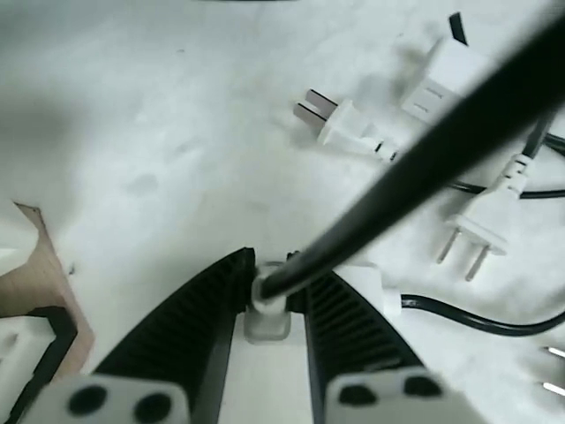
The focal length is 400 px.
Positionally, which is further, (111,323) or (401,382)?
(111,323)

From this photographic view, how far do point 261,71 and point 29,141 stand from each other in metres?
0.113

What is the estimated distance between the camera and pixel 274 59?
194 millimetres

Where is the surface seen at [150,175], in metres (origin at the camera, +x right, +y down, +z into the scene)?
(-0.056, -0.014, 0.178)

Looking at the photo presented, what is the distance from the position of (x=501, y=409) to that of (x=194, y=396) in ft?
0.398

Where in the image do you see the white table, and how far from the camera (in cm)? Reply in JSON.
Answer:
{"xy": [133, 133], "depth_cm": 18.5}

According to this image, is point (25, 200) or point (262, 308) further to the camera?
point (25, 200)

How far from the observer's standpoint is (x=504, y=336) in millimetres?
150

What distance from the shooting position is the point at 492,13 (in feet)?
0.649

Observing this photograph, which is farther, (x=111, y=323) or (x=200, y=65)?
(x=200, y=65)

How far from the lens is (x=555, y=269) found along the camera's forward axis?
0.512 feet

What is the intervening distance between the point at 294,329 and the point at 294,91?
0.106 metres

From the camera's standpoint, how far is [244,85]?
0.622 feet

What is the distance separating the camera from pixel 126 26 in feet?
0.671

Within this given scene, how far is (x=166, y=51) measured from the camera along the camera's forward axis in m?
0.198

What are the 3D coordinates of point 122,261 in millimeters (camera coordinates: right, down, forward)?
(-64, 22, 167)

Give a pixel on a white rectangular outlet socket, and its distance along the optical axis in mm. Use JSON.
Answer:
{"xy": [445, 76], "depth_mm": 150}

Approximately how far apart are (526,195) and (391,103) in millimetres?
68

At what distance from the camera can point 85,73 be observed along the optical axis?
0.646 feet

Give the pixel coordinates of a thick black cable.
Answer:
[424, 151]
